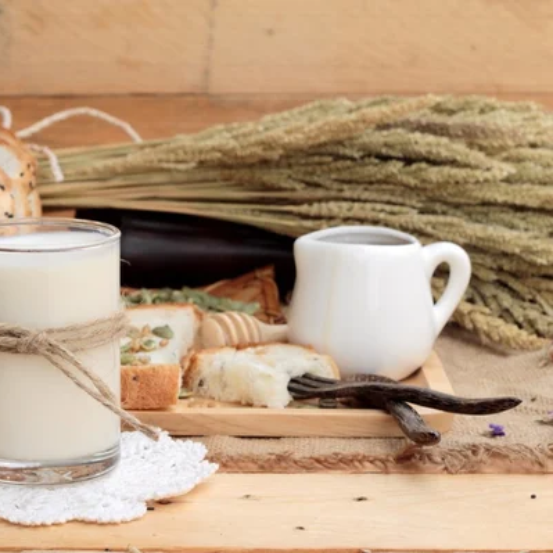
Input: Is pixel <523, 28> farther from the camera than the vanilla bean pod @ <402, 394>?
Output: yes
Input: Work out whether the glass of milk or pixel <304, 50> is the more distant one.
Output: pixel <304, 50>
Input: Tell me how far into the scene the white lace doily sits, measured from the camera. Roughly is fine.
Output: around 605 millimeters
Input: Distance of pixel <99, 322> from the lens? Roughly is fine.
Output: around 605 millimeters
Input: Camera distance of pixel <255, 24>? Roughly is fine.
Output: around 1070 millimeters
